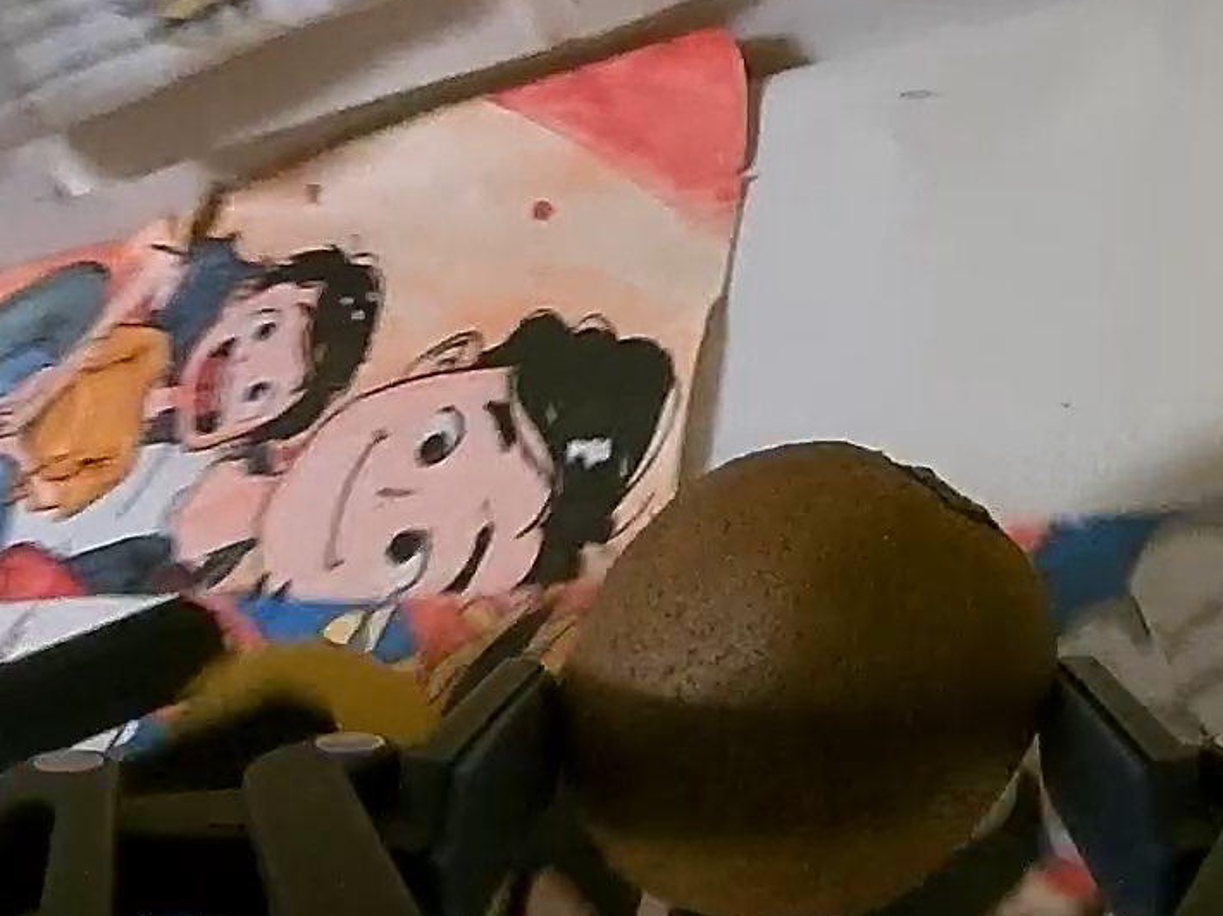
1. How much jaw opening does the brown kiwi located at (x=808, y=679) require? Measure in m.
Roughly 0.048 meters
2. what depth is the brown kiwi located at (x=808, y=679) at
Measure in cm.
Roughly 12.4 centimeters
